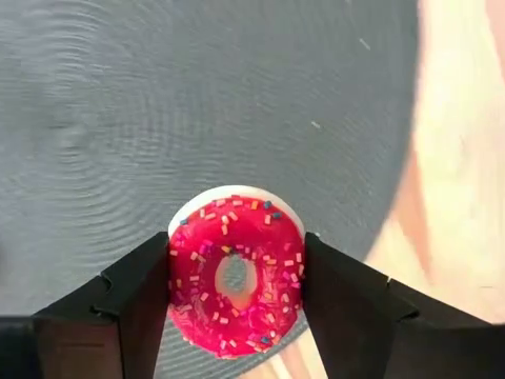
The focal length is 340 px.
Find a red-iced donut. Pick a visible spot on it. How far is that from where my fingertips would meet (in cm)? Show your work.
Where the fingertips would meet: pixel (240, 252), depth ~ 11.0 cm
Red-iced donut: pixel (235, 221), depth ~ 9.0 cm
Ahead = object depth - fingertip depth = 9.0 - 11.0 = -2.0 cm
Right of the fingertips ~ -0.3 cm
Down from the fingertips ~ -1.1 cm
Total distance = sqrt(ahead**2 + right**2 + down**2) = sqrt((-2.0)**2 + (-0.3)**2 + (-1.1)**2) = 2.3 cm
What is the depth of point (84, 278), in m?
0.21
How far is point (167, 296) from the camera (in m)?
0.09
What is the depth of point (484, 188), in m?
0.20
